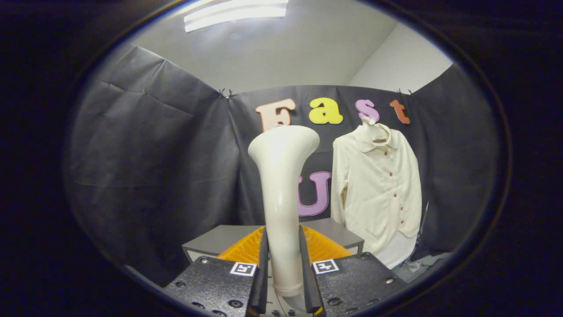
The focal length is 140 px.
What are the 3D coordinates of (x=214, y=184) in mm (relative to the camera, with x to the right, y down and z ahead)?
(-334, 111, 622)

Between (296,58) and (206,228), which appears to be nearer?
(206,228)

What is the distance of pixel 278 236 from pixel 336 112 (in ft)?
3.293

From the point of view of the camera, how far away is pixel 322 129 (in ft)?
2.889

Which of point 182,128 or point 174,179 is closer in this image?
point 174,179

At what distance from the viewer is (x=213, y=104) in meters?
0.748

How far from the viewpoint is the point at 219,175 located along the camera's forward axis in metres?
0.659

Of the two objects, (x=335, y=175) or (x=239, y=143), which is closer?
(x=335, y=175)

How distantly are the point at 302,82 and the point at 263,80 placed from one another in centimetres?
71.1

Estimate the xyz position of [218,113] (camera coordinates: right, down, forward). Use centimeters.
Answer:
(-41.9, -36.9, 79.8)

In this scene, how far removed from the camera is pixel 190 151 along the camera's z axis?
54.9 cm

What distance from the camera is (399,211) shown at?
41.7cm

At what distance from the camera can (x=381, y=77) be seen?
1.368 m

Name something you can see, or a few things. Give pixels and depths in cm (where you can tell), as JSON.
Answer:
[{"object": "black booth wall", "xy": [145, 163]}, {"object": "grey table", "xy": [220, 240], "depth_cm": 37.3}, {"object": "ceiling light strip", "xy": [235, 13]}, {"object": "shirt", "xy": [378, 193], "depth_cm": 44.3}, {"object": "garment steamer", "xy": [281, 193], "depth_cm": 13.7}]

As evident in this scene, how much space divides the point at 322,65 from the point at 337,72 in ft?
1.176

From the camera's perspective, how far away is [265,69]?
177.6 centimetres

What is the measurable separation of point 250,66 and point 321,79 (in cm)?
130.3

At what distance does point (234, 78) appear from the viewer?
5.968 ft
